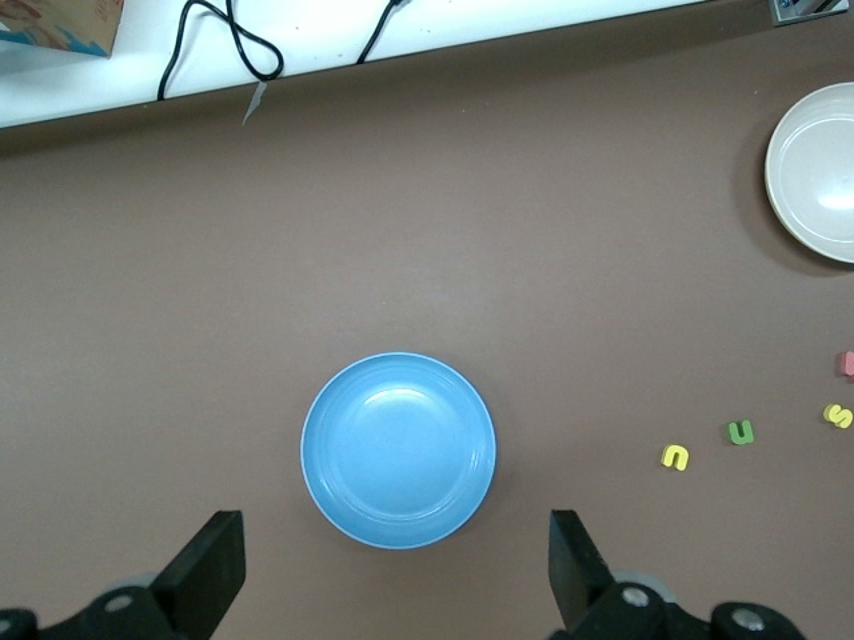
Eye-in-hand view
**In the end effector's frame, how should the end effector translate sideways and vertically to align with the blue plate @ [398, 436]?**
Left 2.5 cm; down 8.7 cm

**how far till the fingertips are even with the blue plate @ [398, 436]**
About 37.0 cm

